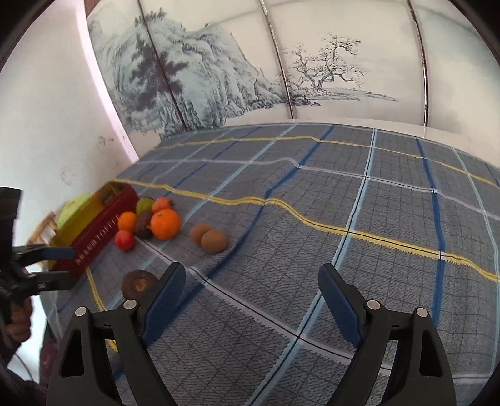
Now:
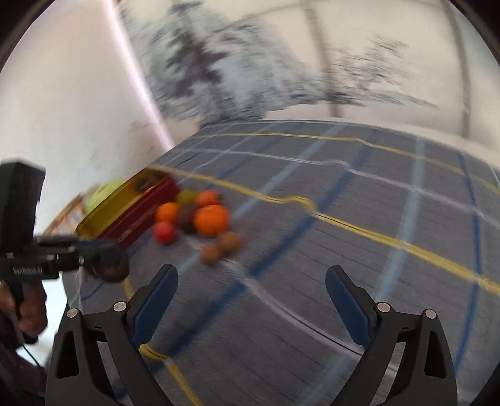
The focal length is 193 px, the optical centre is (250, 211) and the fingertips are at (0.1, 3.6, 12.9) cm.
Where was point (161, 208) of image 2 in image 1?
[120, 217]
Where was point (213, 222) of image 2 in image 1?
[164, 226]
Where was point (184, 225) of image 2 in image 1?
[141, 232]
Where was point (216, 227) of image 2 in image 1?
[168, 231]
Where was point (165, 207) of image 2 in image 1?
[124, 216]
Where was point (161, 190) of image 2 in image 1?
[121, 201]
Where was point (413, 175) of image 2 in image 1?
[365, 164]
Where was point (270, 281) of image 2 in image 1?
[228, 279]
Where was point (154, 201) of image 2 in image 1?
[116, 212]
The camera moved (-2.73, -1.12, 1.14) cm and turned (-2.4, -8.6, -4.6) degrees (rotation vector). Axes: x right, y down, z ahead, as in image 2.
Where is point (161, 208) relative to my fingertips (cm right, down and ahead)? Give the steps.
Match in image 1: (120, 217)
Lens distortion: too large to triangulate
Depth ≈ 26.5 cm
Right of the camera ≈ -13.3 cm
Down from the camera ≈ -0.5 cm
Offset = (right, down, depth) - fingertips = (-13.3, -0.5, 26.5) - (0.1, 3.6, 12.9) = (-13.4, -4.1, 13.6) cm
Is that point where the fingertips would close? no
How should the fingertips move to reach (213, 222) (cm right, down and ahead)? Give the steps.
Match in image 1: (164, 226)
Lens distortion: too large to triangulate
Depth ≈ 21.9 cm
Right of the camera = (x - centre x) * depth / focal length = (213 - 250) * 21.9 / 193 = -4.2 cm
Down from the camera = (y - centre y) * depth / focal length = (222 - 211) * 21.9 / 193 = 1.2 cm
Offset = (right, down, depth) - fingertips = (-4.2, 1.2, 21.9) - (0.1, 3.6, 12.9) = (-4.3, -2.4, 9.0) cm
Is that point where the fingertips would close? no
